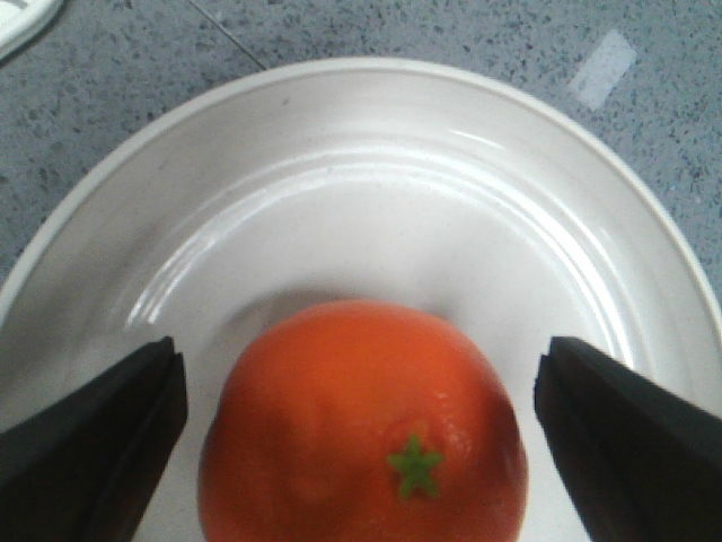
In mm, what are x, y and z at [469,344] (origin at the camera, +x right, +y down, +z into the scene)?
(24, 22, 123)

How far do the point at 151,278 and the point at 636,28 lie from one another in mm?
192

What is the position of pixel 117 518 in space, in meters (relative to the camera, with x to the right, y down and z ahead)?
(-0.036, 0.041, 0.083)

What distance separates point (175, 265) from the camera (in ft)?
0.49

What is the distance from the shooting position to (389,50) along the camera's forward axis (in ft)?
0.59

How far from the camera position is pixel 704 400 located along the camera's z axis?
0.16m

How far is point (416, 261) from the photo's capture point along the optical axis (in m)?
0.17

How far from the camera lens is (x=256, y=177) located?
0.511ft

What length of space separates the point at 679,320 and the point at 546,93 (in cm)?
8.6

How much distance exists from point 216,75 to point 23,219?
0.07m

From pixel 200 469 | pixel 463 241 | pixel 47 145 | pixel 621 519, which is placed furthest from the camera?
pixel 463 241

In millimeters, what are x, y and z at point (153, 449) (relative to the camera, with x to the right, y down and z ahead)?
(-35, 35, 95)

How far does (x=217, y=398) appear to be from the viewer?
0.15m

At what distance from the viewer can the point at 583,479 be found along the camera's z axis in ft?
0.30

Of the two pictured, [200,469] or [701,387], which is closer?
[200,469]

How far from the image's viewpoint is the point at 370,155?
0.16m

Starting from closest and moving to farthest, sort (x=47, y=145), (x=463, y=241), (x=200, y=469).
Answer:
(x=200, y=469) → (x=47, y=145) → (x=463, y=241)

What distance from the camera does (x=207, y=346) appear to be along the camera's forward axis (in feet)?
0.49

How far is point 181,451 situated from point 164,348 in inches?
2.24

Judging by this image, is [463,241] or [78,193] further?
[463,241]

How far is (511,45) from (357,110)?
7.3cm

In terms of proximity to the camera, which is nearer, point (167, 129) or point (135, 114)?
point (167, 129)
